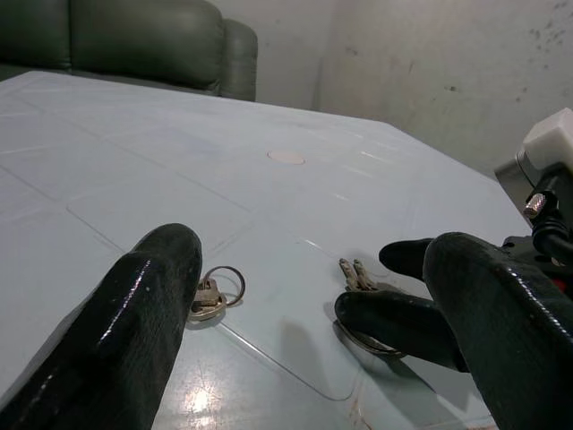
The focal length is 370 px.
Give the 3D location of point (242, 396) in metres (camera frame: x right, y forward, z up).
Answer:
(-0.020, 0.147, -0.075)

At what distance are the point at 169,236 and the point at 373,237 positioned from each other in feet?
0.790

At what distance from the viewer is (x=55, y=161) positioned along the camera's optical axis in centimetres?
31.9

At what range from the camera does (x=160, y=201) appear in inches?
11.43

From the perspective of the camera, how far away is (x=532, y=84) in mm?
809

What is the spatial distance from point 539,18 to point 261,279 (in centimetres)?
94.4

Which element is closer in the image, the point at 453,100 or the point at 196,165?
the point at 196,165

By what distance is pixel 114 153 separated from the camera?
366 millimetres

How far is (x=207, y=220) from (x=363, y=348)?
148mm

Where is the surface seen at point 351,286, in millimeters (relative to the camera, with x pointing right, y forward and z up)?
(38, 232, -47)

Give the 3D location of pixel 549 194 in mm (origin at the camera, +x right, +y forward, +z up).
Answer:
(91, 129, 6)

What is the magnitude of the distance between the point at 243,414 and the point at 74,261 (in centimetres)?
12.9

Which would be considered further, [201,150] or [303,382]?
[201,150]

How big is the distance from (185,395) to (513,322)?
123 mm

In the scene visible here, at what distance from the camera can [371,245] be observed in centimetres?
29.4

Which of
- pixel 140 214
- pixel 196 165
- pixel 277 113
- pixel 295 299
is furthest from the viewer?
pixel 277 113

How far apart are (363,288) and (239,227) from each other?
0.104 m

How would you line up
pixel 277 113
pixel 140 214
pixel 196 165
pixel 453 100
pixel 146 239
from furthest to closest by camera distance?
pixel 453 100
pixel 277 113
pixel 196 165
pixel 140 214
pixel 146 239

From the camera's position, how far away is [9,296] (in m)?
0.168

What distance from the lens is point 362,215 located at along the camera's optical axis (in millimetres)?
348

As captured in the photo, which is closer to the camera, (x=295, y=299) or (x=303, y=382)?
(x=303, y=382)

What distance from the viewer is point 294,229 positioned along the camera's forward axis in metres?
0.290

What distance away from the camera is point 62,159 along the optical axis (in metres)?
0.326
